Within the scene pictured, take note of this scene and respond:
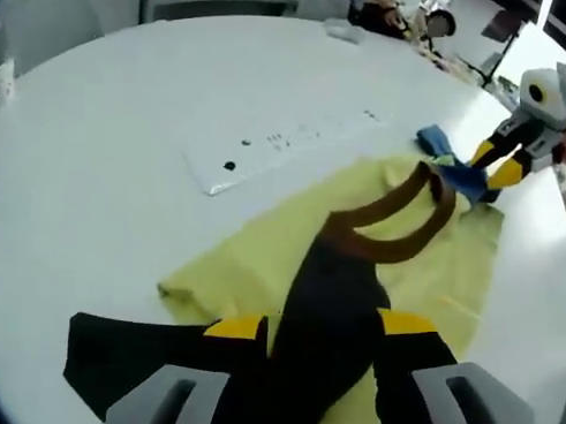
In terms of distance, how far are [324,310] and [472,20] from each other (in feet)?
18.301

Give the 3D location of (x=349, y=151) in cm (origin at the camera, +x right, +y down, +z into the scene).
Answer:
(7.1, -6.5, 25.1)

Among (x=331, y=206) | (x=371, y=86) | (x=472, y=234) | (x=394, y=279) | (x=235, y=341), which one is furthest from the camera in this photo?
(x=371, y=86)

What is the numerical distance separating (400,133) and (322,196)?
7.88 inches

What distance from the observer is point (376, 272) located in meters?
0.165

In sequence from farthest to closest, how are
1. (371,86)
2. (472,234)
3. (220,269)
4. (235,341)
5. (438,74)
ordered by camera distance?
(438,74) → (371,86) → (472,234) → (220,269) → (235,341)

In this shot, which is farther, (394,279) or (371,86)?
(371,86)

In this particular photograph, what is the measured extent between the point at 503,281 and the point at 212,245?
0.999 ft

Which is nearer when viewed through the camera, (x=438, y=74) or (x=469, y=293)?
(x=469, y=293)

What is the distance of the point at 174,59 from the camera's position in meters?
0.312

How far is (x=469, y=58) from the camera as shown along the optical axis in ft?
9.722

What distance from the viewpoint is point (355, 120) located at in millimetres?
296

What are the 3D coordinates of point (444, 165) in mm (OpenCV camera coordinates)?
(172, -50, 219)

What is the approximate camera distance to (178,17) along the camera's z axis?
4.690ft

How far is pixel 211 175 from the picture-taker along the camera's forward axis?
194 mm

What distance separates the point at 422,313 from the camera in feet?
0.503

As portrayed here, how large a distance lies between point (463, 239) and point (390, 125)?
19.4cm

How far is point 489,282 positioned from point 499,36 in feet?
6.454

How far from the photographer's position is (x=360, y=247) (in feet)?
0.566

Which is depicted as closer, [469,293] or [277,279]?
[277,279]

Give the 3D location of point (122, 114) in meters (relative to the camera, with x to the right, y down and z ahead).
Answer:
(-0.186, -0.104, 0.217)

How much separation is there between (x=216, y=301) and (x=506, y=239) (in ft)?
1.182

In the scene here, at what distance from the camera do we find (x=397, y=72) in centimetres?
52.5
